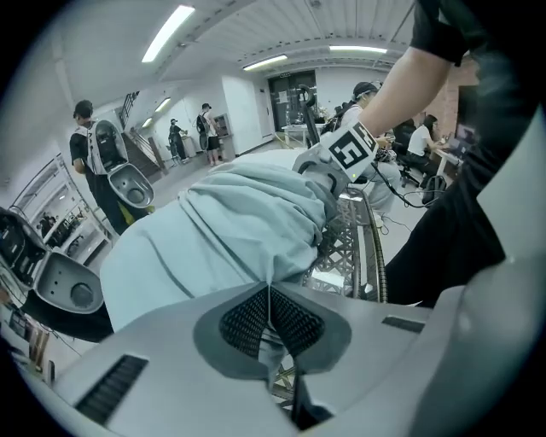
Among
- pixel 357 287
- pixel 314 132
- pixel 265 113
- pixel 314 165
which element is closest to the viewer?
pixel 357 287

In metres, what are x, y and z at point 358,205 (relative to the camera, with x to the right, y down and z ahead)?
(0.293, -0.044, 0.375)

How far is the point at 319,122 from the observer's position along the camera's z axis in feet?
6.93

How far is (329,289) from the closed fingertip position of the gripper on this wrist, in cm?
17.1

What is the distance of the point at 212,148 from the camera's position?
10.562 ft

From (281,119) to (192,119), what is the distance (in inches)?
136.89

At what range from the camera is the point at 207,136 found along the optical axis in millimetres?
2963

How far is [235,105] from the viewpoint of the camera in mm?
2936

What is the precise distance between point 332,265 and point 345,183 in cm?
17.7

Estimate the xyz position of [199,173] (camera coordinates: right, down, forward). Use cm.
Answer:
(-190.8, -121.2, 311.8)

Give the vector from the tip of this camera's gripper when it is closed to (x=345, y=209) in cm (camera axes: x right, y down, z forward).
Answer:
(22.9, -8.2, 26.3)

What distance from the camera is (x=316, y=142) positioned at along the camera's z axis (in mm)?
915

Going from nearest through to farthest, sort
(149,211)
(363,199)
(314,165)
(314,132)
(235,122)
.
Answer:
(314,165) < (363,199) < (314,132) < (149,211) < (235,122)

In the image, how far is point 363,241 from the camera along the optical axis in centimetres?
28.4

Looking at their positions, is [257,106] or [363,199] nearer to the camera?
[363,199]

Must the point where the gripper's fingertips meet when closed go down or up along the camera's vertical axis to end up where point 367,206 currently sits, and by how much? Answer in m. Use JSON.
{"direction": "up", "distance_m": 0.090}

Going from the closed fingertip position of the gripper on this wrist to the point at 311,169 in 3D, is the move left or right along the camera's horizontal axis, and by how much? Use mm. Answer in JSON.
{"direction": "right", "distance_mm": 88}

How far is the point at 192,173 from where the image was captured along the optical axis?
3256 mm

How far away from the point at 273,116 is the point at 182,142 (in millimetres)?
3751

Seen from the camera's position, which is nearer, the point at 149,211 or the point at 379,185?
the point at 379,185

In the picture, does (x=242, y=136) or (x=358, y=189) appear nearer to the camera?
(x=358, y=189)

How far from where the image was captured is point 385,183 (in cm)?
88.6

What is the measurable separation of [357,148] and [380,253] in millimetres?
226

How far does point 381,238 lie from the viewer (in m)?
0.97

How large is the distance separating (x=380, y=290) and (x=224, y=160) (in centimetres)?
408.4

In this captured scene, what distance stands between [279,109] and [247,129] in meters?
2.17

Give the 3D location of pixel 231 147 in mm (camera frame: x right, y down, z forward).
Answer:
(-1143, -2132, 3472)
